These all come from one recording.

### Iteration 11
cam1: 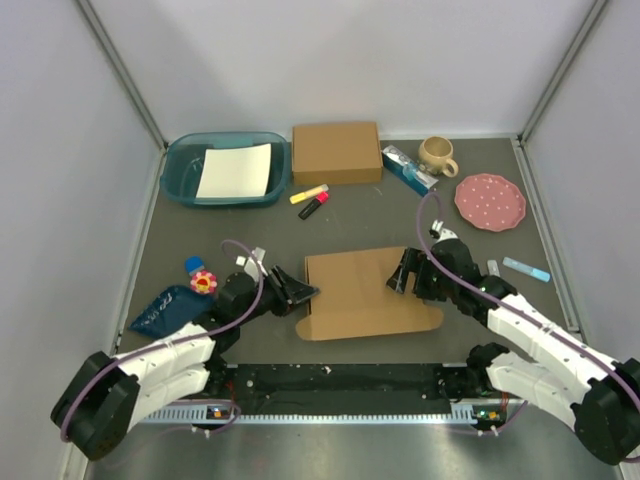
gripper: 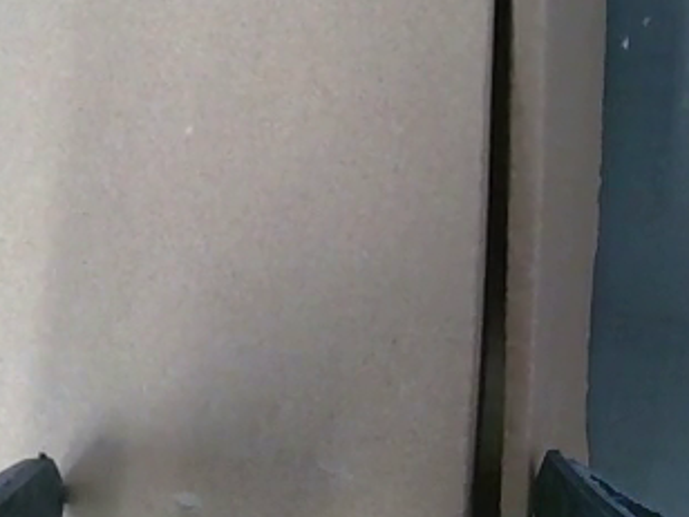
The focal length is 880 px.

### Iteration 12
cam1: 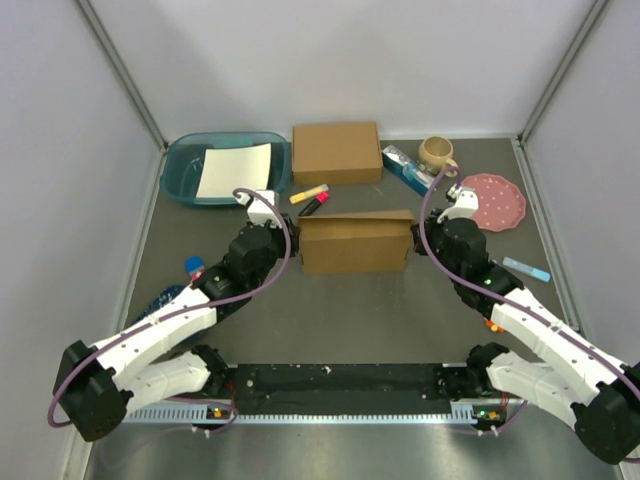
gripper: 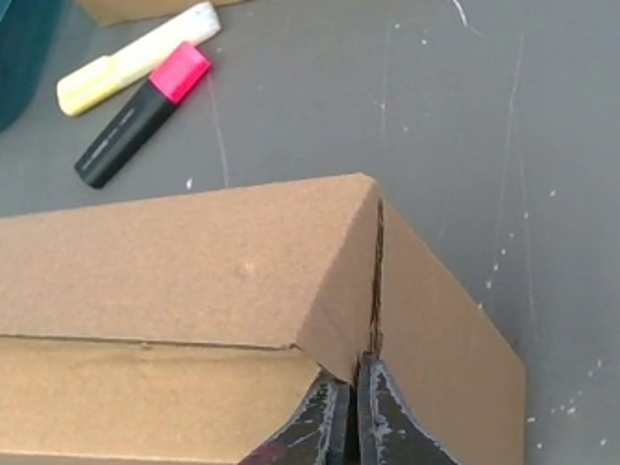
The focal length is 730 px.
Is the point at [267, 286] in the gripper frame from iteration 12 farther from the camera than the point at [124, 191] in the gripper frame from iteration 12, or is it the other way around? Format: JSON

{"result": "point at [124, 191] in the gripper frame from iteration 12"}

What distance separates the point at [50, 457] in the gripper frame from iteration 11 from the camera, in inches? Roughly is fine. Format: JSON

{"result_in": 6}

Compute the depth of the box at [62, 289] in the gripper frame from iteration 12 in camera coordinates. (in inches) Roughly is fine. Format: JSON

{"result_in": 7}

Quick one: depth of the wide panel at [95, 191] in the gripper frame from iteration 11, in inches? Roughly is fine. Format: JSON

{"result_in": 6}

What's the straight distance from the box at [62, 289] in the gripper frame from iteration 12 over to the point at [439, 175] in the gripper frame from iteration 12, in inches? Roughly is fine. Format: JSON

{"result_in": 9}

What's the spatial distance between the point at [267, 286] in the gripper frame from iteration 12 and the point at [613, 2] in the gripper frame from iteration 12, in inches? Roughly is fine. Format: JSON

{"result_in": 12}

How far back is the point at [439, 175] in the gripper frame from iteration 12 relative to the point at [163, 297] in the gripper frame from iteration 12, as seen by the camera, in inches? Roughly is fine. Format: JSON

{"result_in": 8}

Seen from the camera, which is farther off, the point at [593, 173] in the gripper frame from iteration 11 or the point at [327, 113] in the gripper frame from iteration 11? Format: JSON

{"result": "point at [593, 173] in the gripper frame from iteration 11"}

